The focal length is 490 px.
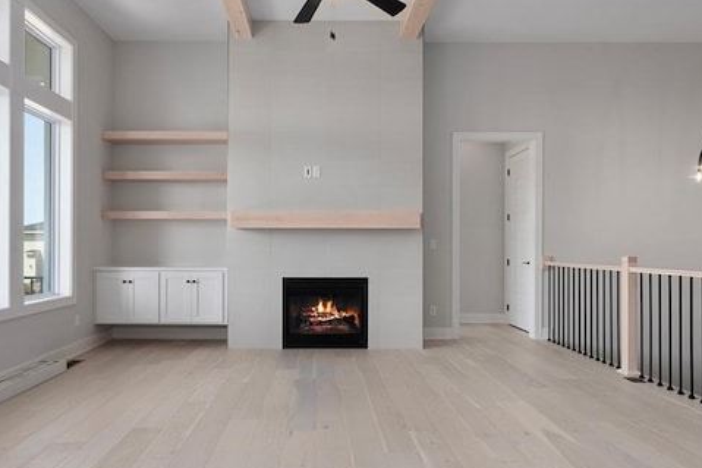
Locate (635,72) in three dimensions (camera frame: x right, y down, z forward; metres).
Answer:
(3.34, -1.90, 6.07)

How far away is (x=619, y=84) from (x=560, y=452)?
500cm

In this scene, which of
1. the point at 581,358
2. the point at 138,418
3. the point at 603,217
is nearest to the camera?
the point at 138,418

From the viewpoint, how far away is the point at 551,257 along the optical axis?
5946 mm

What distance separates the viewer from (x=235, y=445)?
2524 millimetres

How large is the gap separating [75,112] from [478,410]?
455 centimetres

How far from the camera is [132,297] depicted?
515 cm

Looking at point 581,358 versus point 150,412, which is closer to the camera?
point 150,412

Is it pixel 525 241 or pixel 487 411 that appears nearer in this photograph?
pixel 487 411

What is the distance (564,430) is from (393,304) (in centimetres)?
254

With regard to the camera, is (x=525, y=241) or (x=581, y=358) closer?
(x=581, y=358)

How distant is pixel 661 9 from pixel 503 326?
4036 mm

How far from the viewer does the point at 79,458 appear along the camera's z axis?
7.59 ft

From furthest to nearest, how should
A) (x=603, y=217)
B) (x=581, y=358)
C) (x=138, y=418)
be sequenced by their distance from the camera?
(x=603, y=217) > (x=581, y=358) > (x=138, y=418)

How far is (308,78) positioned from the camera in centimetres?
528

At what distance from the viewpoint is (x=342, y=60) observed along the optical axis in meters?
5.31

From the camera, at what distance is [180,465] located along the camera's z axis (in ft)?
7.43

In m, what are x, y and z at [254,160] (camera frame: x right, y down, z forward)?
(-1.04, -0.78, 5.21)

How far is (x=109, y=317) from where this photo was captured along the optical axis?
513 cm

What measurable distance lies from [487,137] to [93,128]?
4456mm

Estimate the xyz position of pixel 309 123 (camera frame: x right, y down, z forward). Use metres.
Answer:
(-0.45, -1.17, 5.27)

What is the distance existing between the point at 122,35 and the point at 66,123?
4.86 feet

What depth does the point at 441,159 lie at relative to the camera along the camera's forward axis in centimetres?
590
